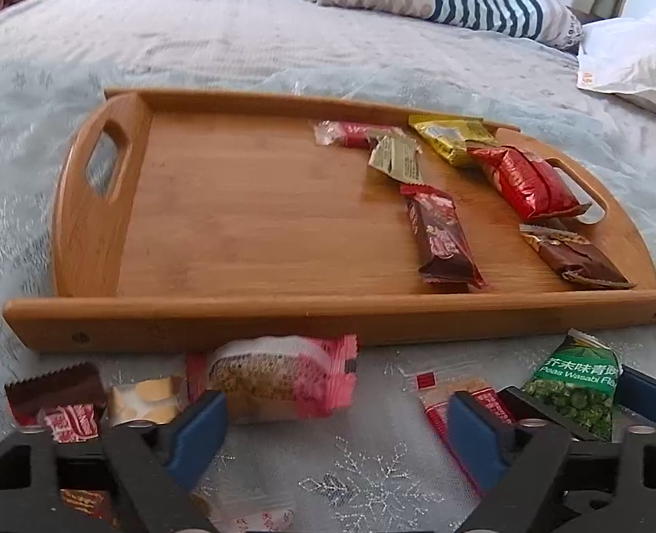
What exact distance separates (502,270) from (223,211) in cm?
16.4

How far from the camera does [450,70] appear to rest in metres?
0.706

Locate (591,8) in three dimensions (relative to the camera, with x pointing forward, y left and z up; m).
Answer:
(1.618, -1.070, 1.071)

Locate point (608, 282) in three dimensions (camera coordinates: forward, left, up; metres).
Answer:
(0.263, -0.168, -0.008)

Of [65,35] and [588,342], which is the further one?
[65,35]

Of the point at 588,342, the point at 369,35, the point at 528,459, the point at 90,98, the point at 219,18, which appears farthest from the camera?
the point at 369,35

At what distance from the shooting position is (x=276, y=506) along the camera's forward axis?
5.90 inches

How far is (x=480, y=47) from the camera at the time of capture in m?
0.994

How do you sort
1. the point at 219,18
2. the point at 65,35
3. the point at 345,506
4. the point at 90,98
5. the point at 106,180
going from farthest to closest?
the point at 219,18 > the point at 65,35 > the point at 90,98 > the point at 106,180 > the point at 345,506

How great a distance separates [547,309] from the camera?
0.229 metres

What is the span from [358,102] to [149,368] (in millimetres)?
304

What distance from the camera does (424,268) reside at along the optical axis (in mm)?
247

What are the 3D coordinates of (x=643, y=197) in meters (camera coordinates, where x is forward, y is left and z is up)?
(0.422, -0.316, 0.072)

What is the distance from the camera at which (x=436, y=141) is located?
0.392 metres

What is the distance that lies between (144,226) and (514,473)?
22.4 centimetres

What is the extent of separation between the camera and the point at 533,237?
303 mm

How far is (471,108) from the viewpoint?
0.483 metres

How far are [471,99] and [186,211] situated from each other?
35.9 centimetres

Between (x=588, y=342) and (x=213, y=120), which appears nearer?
(x=588, y=342)

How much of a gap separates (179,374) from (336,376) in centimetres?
6.5

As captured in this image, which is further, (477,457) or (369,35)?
(369,35)

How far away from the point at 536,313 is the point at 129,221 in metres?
0.216

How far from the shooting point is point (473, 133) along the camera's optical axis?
0.412 m
